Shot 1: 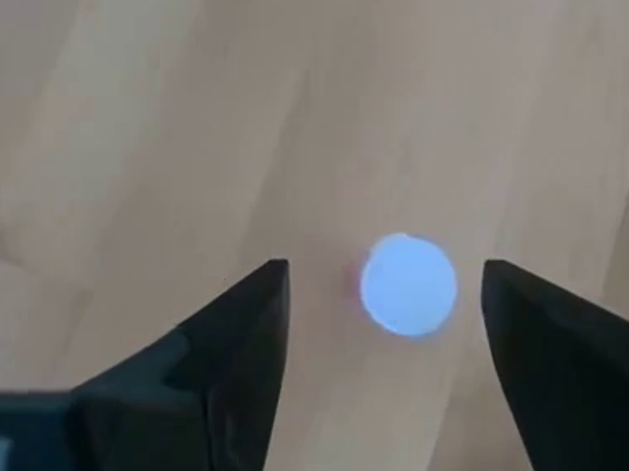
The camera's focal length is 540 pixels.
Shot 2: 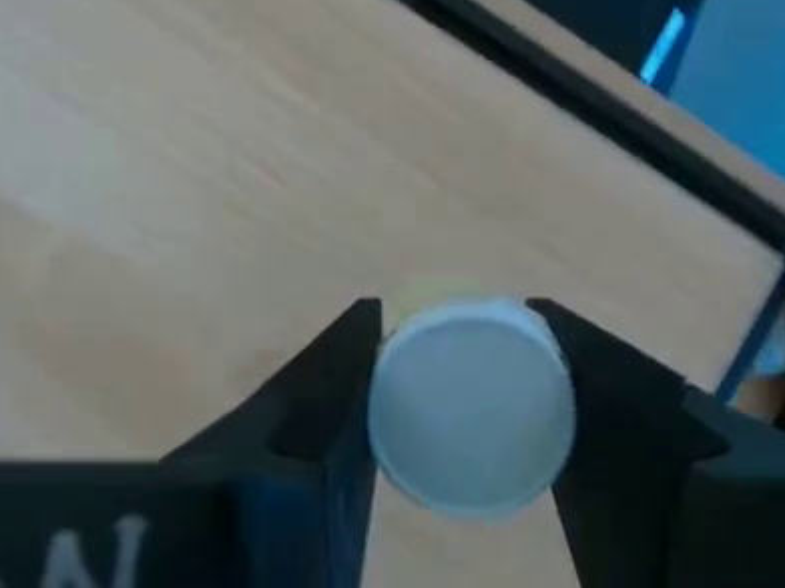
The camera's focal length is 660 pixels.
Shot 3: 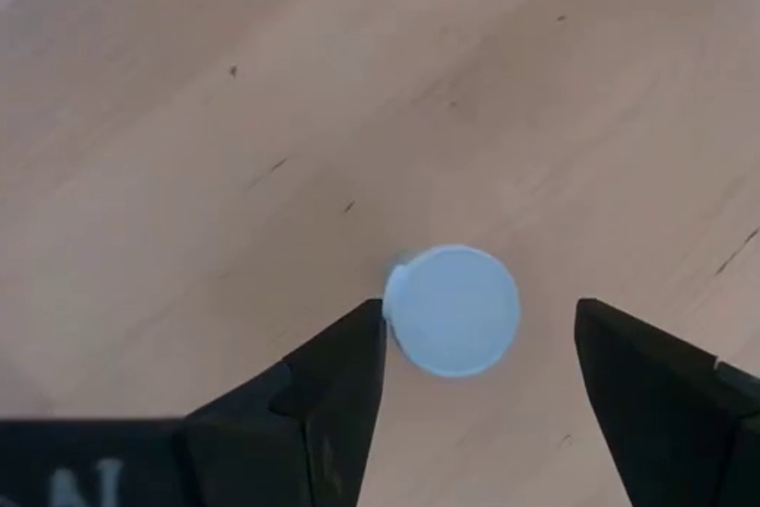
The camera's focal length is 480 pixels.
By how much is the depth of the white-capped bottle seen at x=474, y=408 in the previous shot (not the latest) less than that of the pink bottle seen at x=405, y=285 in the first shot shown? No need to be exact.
7 centimetres

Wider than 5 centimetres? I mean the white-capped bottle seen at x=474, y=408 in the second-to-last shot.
No

